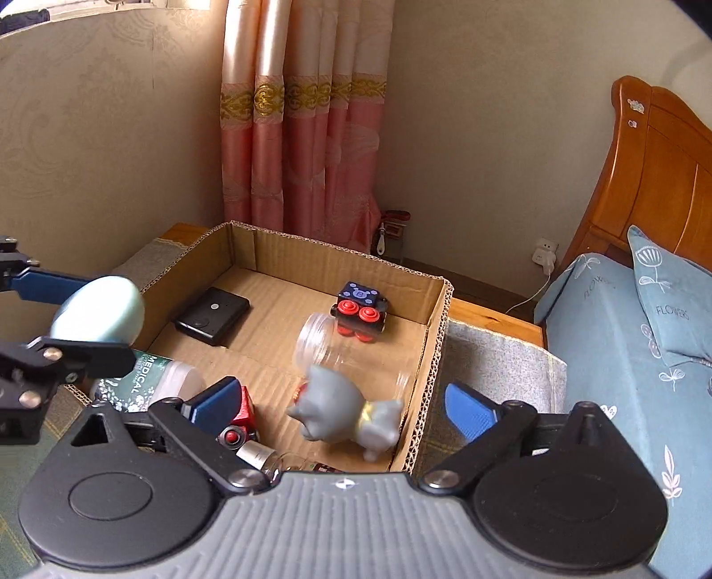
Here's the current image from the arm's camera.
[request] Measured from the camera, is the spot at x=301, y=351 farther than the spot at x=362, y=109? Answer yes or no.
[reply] no
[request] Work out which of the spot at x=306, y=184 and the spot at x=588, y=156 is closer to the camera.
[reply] the spot at x=306, y=184
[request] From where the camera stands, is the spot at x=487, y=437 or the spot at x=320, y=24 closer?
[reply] the spot at x=487, y=437
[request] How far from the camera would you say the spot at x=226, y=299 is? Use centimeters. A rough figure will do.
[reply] 33 cm
